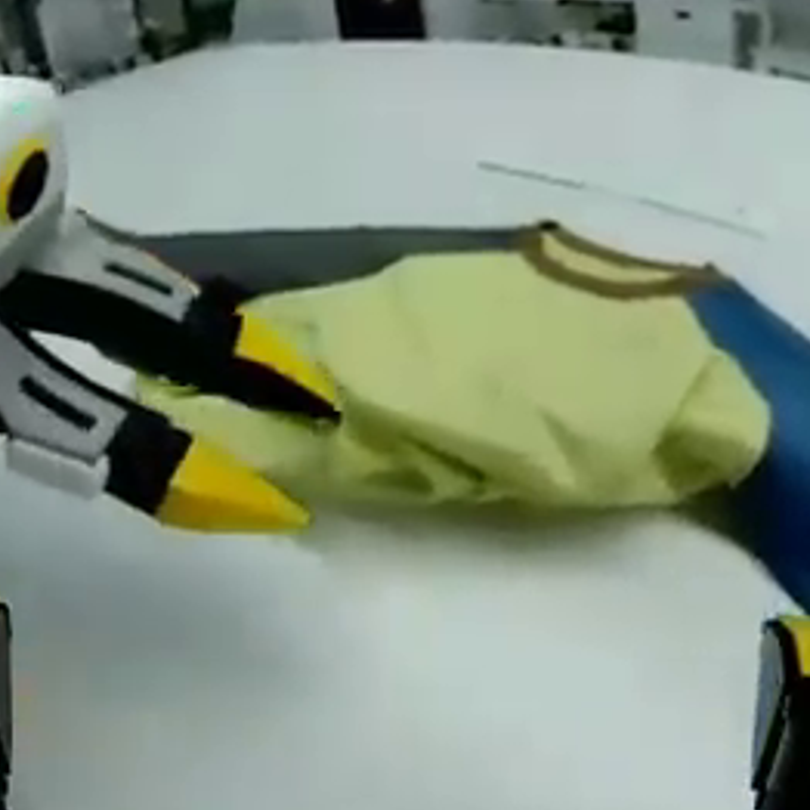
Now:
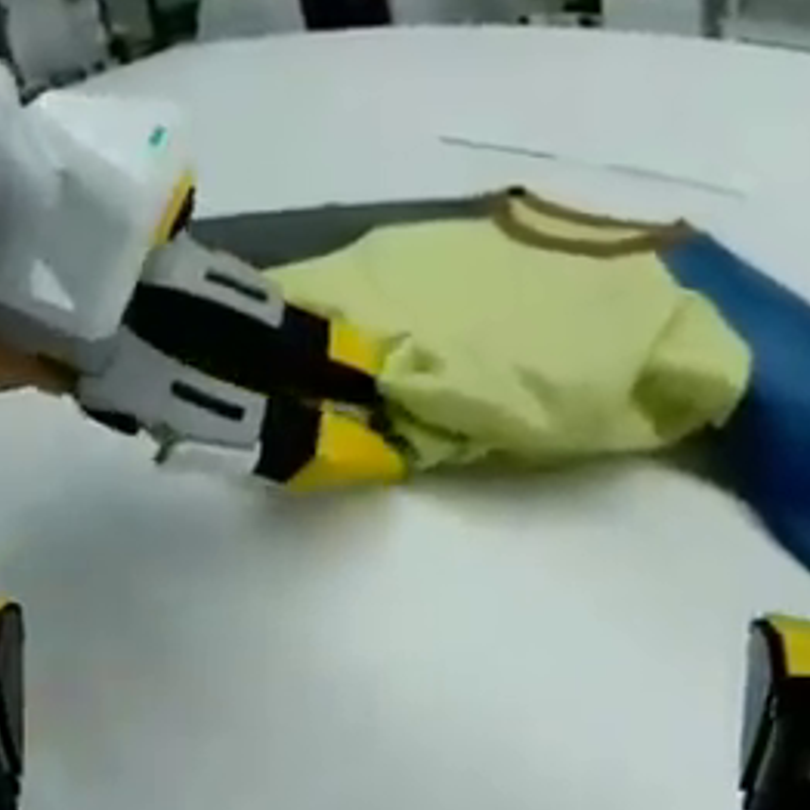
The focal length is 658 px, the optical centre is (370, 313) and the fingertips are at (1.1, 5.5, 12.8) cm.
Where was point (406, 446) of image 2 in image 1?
[422, 480]
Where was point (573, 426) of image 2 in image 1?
[597, 484]
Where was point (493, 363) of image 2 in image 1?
[518, 406]
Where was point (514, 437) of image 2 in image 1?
[535, 487]
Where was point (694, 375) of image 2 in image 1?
[715, 437]
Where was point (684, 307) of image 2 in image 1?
[712, 365]
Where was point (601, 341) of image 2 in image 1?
[626, 390]
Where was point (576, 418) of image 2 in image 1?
[600, 477]
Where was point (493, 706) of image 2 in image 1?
[500, 743]
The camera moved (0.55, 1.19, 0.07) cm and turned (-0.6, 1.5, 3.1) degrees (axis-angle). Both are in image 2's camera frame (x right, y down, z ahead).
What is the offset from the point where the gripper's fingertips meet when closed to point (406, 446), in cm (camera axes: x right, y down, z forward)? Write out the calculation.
In image 1: (422, 480)
Lens distortion: too large to triangulate
Depth ≈ 25.8 cm
Right of the camera = (x - centre x) × depth / focal length = (406 - 370) × 25.8 / 658 = 1.4 cm
Down from the camera = (y - centre y) × depth / focal length = (446 - 313) × 25.8 / 658 = 5.2 cm
From the fingertips = (right, down, depth) - fingertips = (1.4, 5.2, 25.8) - (1.1, 5.5, 12.8) = (0.3, -0.3, 13.0) cm
Would the fingertips close on that exact spot? no
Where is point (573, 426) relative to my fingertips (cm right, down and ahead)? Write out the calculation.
In image 1: (597, 484)
Lens distortion: too large to triangulate
Depth ≈ 22.6 cm
Right of the camera ≈ 7.3 cm
Down from the camera ≈ 4.1 cm
From the fingertips = (right, down, depth) - fingertips = (7.3, 4.1, 22.6) - (1.1, 5.5, 12.8) = (6.2, -1.4, 9.8) cm
Would the fingertips close on that exact spot? no
